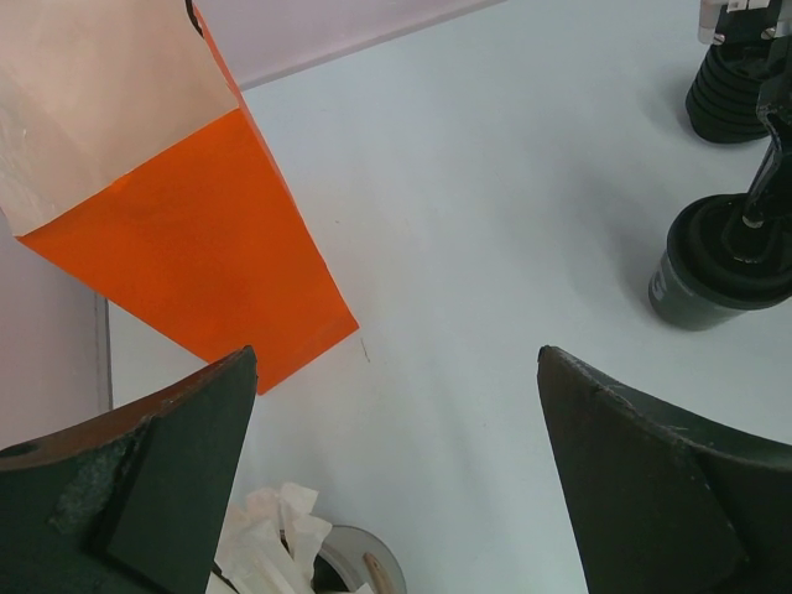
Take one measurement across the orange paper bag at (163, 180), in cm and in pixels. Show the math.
True span ≈ 10.9 cm
Opposite edges: (29, 248), (259, 133)
Apparent span = √((259 - 29)² + (248 - 133)²) = 257 px
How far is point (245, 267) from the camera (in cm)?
29.0
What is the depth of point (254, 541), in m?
0.20
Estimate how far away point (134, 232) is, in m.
0.23
